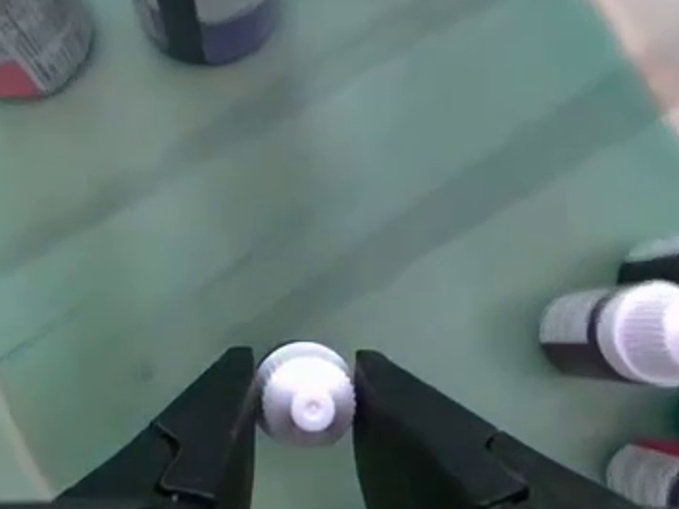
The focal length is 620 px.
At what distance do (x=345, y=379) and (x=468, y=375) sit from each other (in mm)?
58

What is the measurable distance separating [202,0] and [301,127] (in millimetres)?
41

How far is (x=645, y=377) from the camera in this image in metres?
0.118

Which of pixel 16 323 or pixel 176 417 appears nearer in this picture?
pixel 176 417

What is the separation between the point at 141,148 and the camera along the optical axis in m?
0.143

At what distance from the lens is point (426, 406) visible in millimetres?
83

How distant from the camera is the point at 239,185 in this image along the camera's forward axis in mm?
145

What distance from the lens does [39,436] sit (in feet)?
0.431

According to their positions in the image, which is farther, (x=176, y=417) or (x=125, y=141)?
(x=125, y=141)

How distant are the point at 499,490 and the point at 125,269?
0.336 feet

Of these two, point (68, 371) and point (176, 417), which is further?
point (68, 371)

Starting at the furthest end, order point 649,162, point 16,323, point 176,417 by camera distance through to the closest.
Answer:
point 649,162 > point 16,323 > point 176,417

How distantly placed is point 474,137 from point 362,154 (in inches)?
1.06

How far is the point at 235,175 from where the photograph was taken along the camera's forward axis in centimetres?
14.5

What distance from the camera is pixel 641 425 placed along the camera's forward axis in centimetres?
14.8

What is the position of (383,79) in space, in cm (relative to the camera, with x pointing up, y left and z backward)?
(4.2, -1.0, -15.3)

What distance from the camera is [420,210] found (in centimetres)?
15.0

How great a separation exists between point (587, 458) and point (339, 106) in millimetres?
99

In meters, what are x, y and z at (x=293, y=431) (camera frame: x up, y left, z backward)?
(-0.027, 0.007, -0.093)

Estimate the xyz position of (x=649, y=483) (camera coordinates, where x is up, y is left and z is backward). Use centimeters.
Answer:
(-4.5, -6.0, -13.0)

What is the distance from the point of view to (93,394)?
134 millimetres

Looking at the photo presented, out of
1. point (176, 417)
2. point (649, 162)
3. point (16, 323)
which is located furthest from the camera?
point (649, 162)

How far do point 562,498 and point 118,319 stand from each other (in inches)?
4.12
